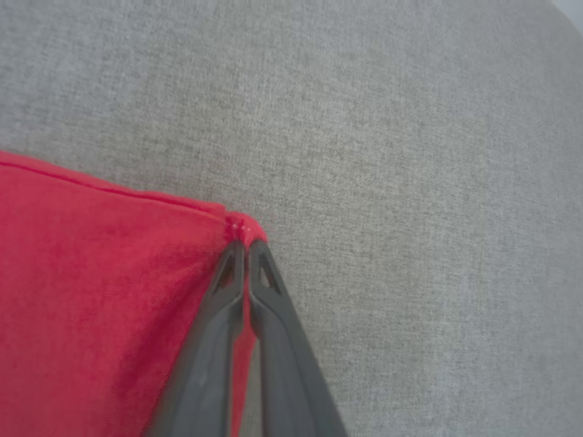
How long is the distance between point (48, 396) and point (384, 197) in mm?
134

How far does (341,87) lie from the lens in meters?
0.130

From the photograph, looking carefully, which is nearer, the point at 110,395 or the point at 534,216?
the point at 110,395

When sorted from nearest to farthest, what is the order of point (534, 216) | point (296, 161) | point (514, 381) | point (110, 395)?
point (110, 395) < point (296, 161) < point (514, 381) < point (534, 216)

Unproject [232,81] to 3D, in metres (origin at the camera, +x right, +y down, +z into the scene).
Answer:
(-0.021, -0.050, 0.110)

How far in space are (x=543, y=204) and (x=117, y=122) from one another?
0.209m

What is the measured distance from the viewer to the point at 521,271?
0.156m

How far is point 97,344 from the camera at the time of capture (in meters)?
0.078

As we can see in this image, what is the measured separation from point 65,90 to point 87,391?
3.59 inches

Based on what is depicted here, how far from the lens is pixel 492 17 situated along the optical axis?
0.191 metres

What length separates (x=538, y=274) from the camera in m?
0.162

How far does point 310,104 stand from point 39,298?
11.3 cm

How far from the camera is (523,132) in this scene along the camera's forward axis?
0.580 feet

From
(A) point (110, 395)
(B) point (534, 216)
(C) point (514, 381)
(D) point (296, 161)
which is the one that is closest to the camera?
(A) point (110, 395)

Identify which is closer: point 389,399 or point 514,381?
point 389,399

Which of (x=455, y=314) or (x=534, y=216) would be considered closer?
(x=455, y=314)

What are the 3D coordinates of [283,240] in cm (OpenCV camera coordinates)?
(-0.3, 0.8, 10.7)

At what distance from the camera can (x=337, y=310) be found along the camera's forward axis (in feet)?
0.366

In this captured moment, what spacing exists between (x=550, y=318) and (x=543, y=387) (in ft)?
0.115

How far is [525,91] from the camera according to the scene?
0.186 m

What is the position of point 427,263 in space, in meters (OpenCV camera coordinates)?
(0.058, 0.019, 0.132)

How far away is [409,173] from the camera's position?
13.6 cm
